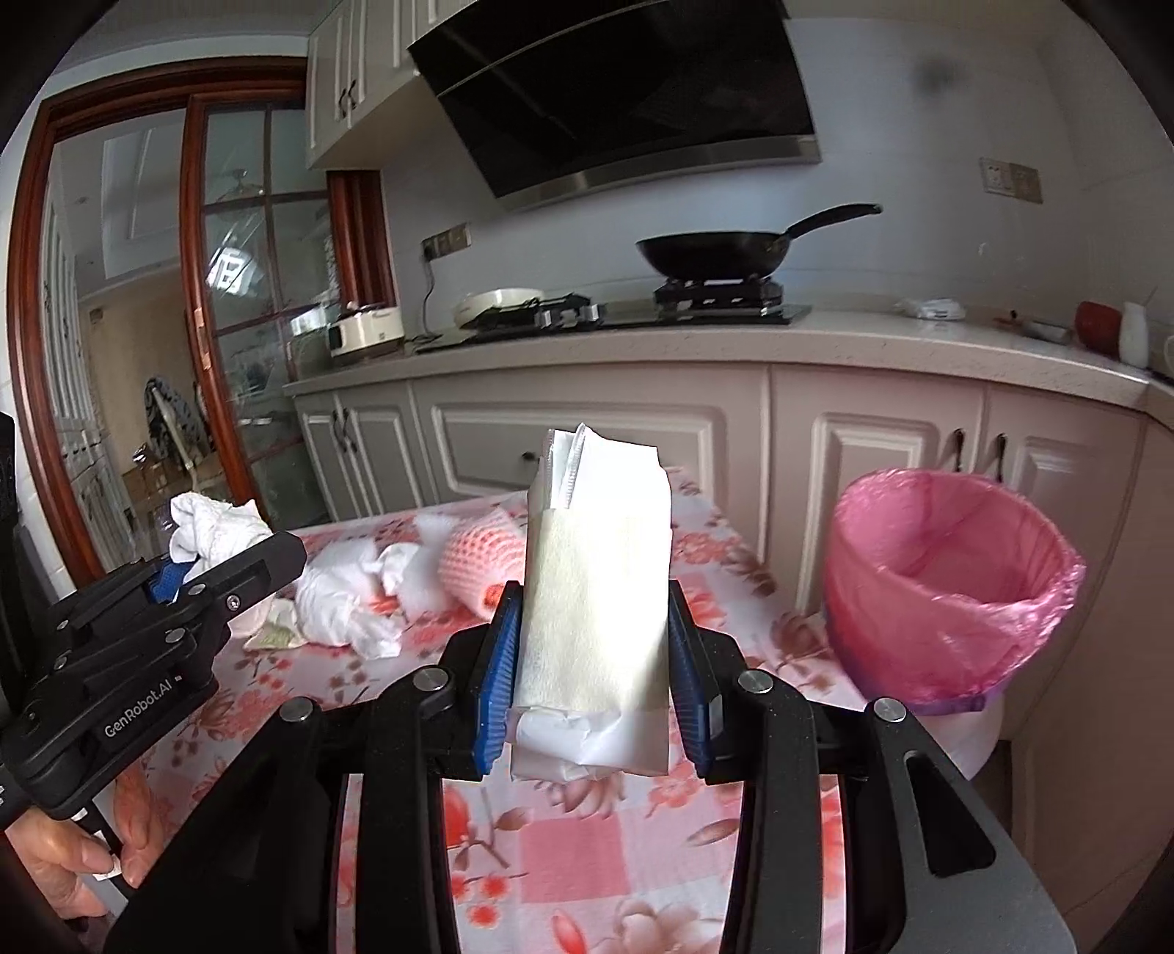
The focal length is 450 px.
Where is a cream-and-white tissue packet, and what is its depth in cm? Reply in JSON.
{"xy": [588, 713], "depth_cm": 9.7}
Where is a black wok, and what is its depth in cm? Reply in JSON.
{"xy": [690, 256], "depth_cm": 69.8}
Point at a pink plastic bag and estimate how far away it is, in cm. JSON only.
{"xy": [947, 577], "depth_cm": 37.7}
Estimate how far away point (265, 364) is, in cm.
136.7
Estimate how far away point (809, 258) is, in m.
0.881
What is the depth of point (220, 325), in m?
1.153
